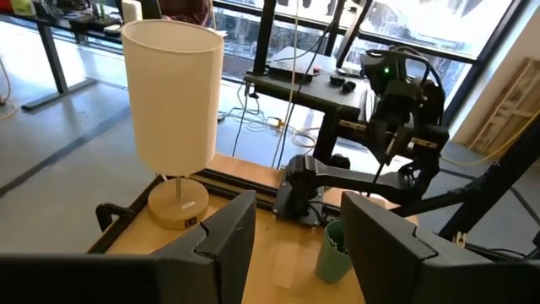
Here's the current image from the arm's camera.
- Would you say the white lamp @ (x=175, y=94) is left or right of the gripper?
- left
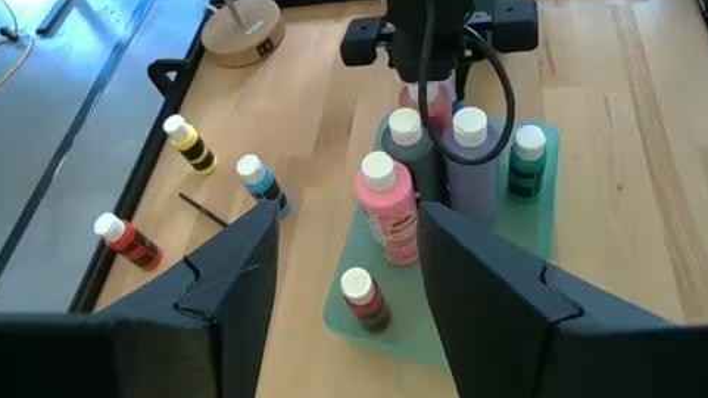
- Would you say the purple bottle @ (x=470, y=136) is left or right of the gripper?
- right
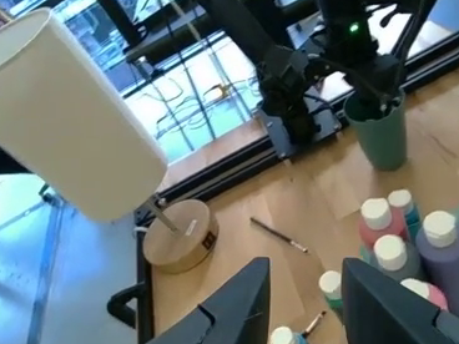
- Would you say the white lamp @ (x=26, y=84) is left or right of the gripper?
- left
